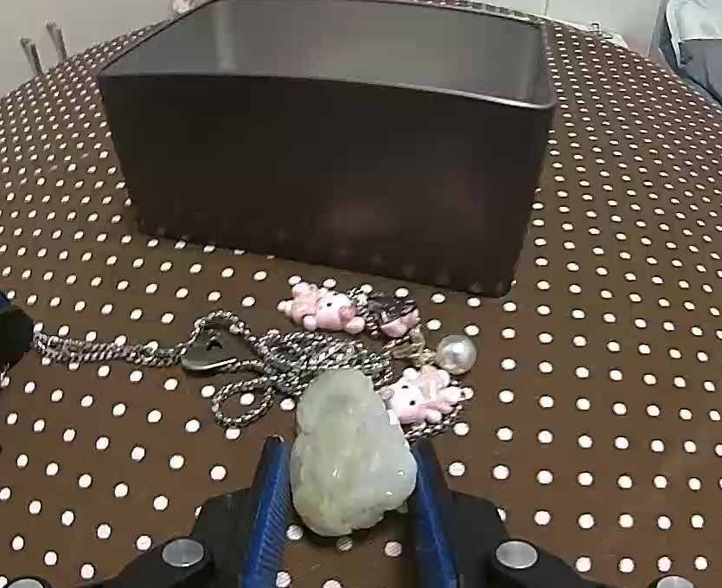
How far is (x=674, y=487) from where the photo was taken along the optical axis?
0.12m

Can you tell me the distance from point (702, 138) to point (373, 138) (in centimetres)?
25.7

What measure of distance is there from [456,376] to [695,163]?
0.700ft

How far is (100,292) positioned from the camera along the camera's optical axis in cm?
17.3

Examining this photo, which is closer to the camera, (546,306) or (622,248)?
(546,306)

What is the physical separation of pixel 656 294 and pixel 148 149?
0.19 m

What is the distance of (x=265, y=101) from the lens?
14.2cm

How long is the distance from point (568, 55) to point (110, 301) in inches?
13.57

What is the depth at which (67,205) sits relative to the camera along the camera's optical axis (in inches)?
8.24

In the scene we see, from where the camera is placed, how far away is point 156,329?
16.1cm

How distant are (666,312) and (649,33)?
1.73m

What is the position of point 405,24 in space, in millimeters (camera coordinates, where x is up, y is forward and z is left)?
(111, 202, -19)

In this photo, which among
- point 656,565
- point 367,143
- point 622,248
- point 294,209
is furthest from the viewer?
point 622,248

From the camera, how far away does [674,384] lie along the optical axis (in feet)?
0.48

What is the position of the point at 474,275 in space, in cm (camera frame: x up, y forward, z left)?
(0.6, 16.8, -3.6)

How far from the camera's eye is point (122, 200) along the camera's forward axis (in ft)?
0.69

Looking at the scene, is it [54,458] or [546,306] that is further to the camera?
[546,306]

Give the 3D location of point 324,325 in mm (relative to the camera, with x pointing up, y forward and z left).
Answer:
(-9, 160, 11)

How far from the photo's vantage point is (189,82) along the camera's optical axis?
14.3 cm

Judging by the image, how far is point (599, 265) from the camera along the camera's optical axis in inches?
7.32

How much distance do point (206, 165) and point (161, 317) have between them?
51 mm

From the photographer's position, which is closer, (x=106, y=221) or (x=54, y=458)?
(x=54, y=458)

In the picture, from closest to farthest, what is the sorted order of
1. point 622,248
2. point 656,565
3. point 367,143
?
point 656,565, point 367,143, point 622,248
